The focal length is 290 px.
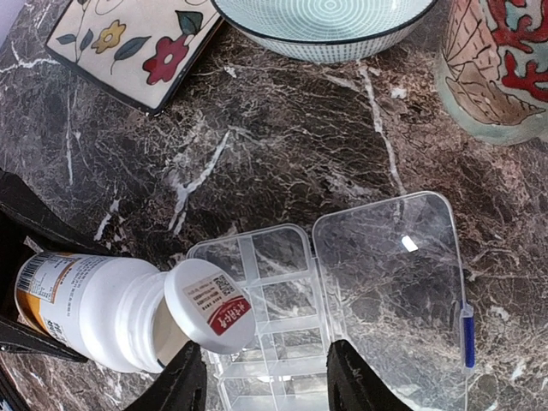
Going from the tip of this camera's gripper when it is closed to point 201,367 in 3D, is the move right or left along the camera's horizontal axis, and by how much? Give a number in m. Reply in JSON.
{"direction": "left", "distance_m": 0.023}

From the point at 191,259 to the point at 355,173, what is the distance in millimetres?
94

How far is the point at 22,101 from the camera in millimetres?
243

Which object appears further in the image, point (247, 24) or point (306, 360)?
point (306, 360)

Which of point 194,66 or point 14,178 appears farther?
point 194,66

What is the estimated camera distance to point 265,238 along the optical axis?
0.519 feet

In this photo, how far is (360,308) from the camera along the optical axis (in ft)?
0.47

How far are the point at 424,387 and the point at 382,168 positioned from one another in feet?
0.42

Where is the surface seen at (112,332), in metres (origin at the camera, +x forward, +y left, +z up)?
(0.086, 0.053, -0.044)

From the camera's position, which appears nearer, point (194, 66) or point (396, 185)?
point (396, 185)

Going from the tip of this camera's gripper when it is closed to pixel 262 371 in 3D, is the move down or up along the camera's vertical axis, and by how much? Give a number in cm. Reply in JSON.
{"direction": "down", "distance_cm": 4.5}

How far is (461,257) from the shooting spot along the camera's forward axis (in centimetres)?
12.9

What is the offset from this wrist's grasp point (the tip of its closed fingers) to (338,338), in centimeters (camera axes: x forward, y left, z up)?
(5.1, -3.9, -2.0)

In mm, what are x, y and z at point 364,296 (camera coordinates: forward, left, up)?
(142, -51, -47)

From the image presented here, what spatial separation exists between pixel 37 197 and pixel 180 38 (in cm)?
13.3

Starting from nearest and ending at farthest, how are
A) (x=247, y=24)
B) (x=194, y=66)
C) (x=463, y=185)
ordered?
(x=247, y=24) < (x=463, y=185) < (x=194, y=66)

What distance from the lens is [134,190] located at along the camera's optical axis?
0.605 ft

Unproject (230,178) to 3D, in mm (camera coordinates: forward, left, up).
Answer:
(165, 20, 16)

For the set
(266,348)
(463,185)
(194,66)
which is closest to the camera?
(463,185)

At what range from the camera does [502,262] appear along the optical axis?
12.2cm

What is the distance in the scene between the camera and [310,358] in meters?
0.15

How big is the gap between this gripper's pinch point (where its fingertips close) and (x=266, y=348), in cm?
6.7

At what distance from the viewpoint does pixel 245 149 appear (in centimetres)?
16.4

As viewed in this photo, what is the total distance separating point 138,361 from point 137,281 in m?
0.03

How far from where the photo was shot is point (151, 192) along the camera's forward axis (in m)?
0.18

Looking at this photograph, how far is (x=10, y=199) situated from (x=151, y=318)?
110mm

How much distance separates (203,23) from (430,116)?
5.77 inches
